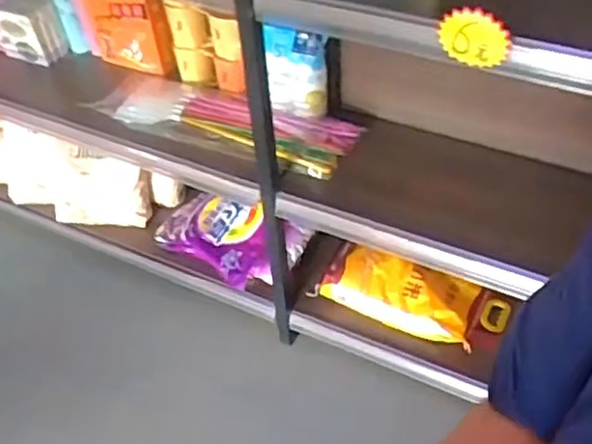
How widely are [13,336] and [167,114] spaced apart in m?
0.604

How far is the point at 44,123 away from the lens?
151.5 cm

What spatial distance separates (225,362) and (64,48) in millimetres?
882

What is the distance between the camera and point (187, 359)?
5.045ft

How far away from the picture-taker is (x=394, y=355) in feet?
4.864

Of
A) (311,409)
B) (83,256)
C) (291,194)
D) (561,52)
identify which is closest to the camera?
(561,52)

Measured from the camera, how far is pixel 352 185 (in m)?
1.330

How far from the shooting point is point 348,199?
131.8 centimetres

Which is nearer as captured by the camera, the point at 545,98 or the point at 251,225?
the point at 545,98

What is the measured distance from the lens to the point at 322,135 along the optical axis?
1372 mm

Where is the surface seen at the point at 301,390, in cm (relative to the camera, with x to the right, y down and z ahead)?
(1.3, 38.2, 151.8)

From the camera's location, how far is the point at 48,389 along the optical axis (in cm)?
146.4

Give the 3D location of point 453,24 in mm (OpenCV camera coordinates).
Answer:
(205, -256, 887)

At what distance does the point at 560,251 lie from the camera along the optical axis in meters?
1.264

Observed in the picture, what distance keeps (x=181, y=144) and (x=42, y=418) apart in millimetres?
660

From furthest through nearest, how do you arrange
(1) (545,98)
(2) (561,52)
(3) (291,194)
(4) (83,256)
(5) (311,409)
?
(4) (83,256) > (5) (311,409) > (3) (291,194) > (1) (545,98) > (2) (561,52)

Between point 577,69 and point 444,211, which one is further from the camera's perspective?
point 444,211

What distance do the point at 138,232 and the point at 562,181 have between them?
3.382ft

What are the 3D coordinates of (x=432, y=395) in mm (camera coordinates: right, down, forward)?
(298, 379, 1460)

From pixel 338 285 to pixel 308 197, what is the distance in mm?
295

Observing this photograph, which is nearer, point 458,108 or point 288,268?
point 458,108

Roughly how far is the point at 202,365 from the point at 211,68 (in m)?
0.666

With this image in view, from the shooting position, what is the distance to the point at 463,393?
141.7 centimetres
